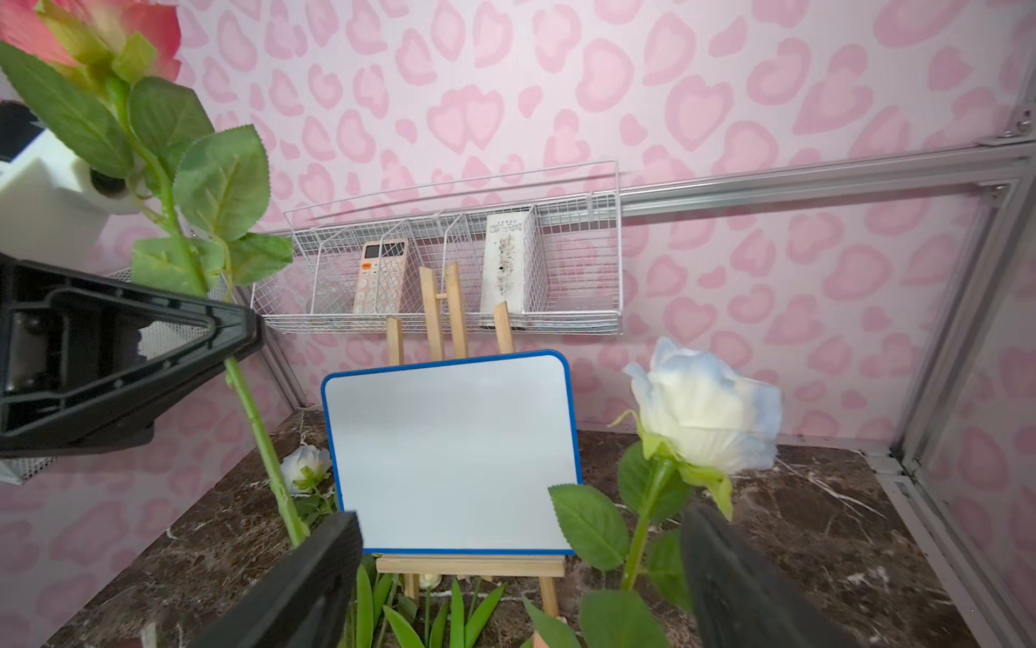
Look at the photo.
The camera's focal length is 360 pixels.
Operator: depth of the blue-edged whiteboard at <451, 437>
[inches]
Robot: Roughly 16.3 inches.
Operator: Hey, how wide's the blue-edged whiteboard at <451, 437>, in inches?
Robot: My estimate is 8.3 inches.
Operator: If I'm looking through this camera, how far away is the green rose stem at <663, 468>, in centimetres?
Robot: Close to 18.3 centimetres.
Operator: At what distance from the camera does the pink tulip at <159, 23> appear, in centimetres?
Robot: That's 17.6 centimetres.
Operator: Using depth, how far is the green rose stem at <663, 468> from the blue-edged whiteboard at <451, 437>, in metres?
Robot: I get 0.279 metres.
